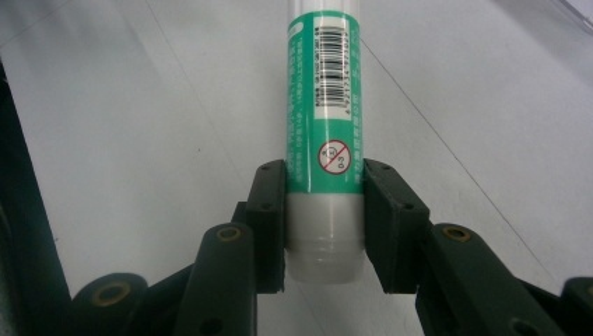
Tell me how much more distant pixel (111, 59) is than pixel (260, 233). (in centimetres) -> Roughly 11.8 cm.
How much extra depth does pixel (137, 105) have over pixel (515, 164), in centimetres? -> Roughly 4.2 cm.
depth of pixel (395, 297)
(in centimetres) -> Roughly 12.8 cm.
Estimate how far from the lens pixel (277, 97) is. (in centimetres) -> Roughly 15.8 cm.
